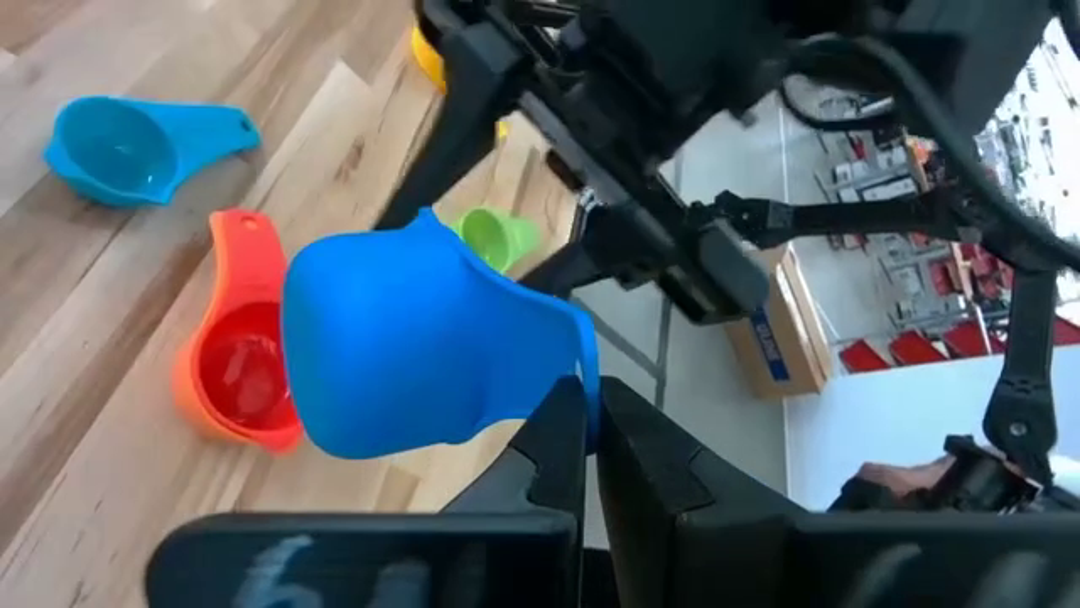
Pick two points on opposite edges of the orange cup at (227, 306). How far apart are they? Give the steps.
Actual size ≈ 13.8 cm
Endpoints: (218, 211), (240, 441)
Apparent size = √((240 − 218)² + (441 − 211)²) = 231 px
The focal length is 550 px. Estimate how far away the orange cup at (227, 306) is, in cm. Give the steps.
Distance from the camera = focal length × actual size / apparent size = 550 × 13.8 / 231 = 32.9 cm
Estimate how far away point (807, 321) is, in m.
2.99
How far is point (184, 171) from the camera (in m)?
0.33
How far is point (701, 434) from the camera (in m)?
2.55
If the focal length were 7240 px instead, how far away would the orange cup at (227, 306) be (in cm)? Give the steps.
Distance from the camera = focal length × actual size / apparent size = 7240 × 13.8 / 231 = 432.5 cm
